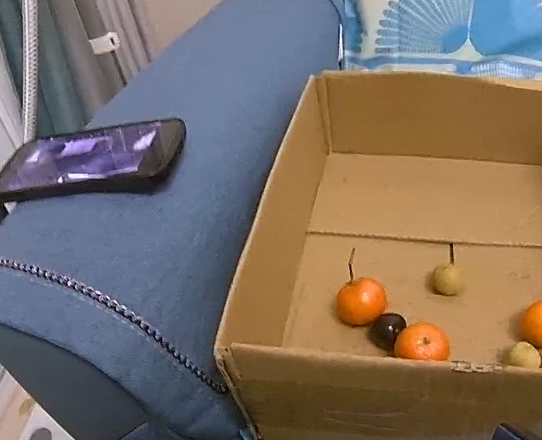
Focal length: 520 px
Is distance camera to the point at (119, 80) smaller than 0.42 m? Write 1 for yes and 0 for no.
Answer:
0
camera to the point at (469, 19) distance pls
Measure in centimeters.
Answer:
68.2 cm
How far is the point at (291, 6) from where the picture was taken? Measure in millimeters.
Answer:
660 mm
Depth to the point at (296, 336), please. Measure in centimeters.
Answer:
39.4 cm
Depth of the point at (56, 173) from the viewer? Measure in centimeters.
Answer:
37.4 cm
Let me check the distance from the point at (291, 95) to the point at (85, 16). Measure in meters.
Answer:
0.501 m
